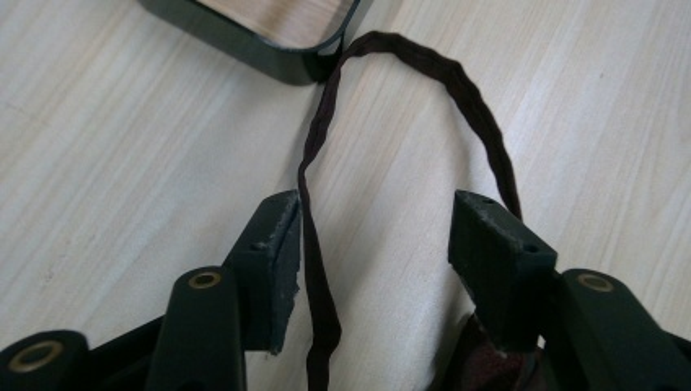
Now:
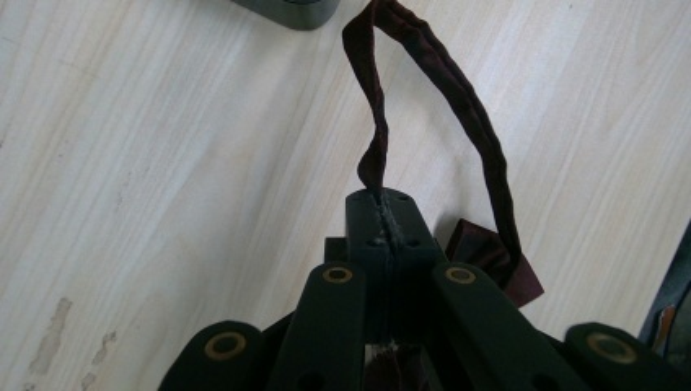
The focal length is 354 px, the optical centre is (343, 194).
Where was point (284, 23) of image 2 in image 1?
[276, 76]
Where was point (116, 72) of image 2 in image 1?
[72, 120]
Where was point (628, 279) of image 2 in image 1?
out of view
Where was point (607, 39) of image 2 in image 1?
[645, 112]
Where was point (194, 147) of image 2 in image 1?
[155, 213]
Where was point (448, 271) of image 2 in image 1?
on the gripper
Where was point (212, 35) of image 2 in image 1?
[192, 84]
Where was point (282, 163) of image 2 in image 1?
hidden
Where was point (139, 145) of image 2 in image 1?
[86, 208]
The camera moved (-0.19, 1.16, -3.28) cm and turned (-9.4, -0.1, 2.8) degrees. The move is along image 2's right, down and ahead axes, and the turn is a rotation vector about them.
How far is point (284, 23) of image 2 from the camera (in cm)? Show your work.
In image 1: (276, 76)
Lens distortion: small
With the camera's turn undone = (276, 76) rotated by (9.4, 0.1, -2.8) degrees = (264, 11)
Disparity in x = 264 − 284 = -20 px
Pixels from centre = 264 − 343 = -79 px
Depth = (focal length × move right − pixels from centre × move ahead) / disparity = (354 × (-0.19) − (-79) × (-3.28)) / (-20) = (-67.26 − 259.12) / (-20) = -326.38 / (-20) = 16.3 cm
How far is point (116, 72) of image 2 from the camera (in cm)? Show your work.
In image 1: (72, 120)
Lens distortion: small
With the camera's turn undone = (72, 120) rotated by (9.4, 0.1, -2.8) degrees = (56, 71)
Disparity in x = 56 − 116 = -60 px
Pixels from centre = 56 − 343 = -287 px
Depth = (focal length × move right − pixels from centre × move ahead) / disparity = (354 × (-0.19) − (-287) × (-3.28)) / (-60) = (-67.26 − 941.36) / (-60) = -1008.62 / (-60) = 16.8 cm
